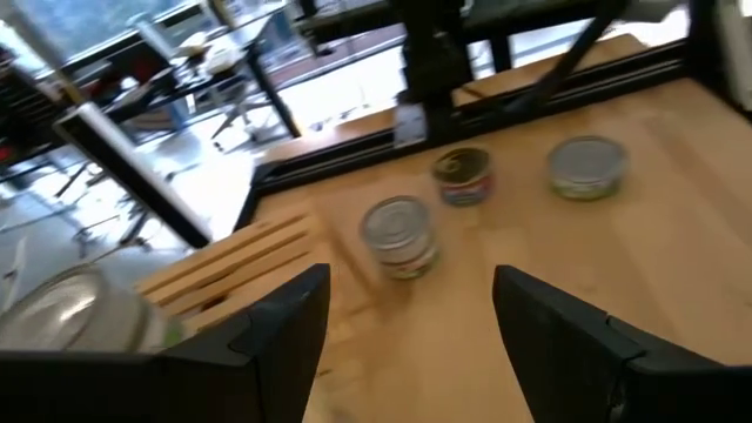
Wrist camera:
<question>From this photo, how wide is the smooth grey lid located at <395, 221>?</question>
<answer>7.9 centimetres.</answer>
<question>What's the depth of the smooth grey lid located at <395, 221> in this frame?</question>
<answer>45.1 centimetres.</answer>
